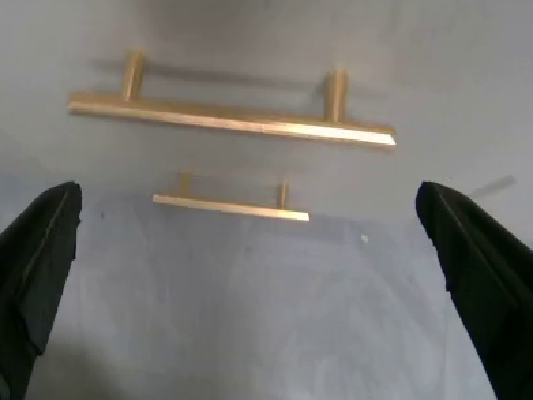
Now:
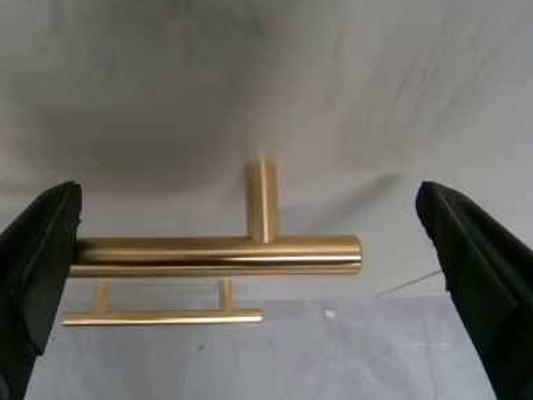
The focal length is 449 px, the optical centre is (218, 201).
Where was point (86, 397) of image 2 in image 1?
[151, 273]
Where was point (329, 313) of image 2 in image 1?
[364, 237]
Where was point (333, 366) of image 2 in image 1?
[360, 282]
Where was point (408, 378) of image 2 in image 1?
[424, 303]
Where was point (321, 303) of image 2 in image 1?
[358, 229]
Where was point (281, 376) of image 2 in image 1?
[314, 282]
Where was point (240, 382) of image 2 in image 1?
[278, 282]
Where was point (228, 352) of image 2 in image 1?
[271, 256]
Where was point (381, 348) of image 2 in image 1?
[405, 275]
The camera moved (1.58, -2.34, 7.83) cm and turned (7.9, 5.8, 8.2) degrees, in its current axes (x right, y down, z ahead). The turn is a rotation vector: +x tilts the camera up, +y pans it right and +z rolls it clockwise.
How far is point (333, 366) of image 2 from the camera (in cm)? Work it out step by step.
In image 1: (360, 282)
Lens distortion: small
Corrected for the turn = (360, 282) rotated by (-7.9, -5.8, -8.2) degrees = (330, 326)
Shift in y = 326 − 366 = -40 px
Pixels from centre = 326 − 201 = 125 px
Depth = (focal length × move down − pixels from centre × move ahead) / shift = (449 × (-2.34) − 125 × 7.83) / (-40) = (-1050.66 − 978.75) / (-40) = -2029.41 / (-40) = 50.7 cm
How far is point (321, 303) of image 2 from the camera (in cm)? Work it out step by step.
In image 1: (358, 229)
Lens distortion: small
Corrected for the turn = (358, 229) rotated by (-7.9, -5.8, -8.2) degrees = (318, 273)
Shift in y = 273 − 303 = -30 px
Pixels from centre = 273 − 201 = 72 px
Depth = (focal length × move down − pixels from centre × move ahead) / shift = (449 × (-2.34) − 72 × 7.83) / (-30) = (-1050.66 − 563.76) / (-30) = -1614.42 / (-30) = 53.8 cm
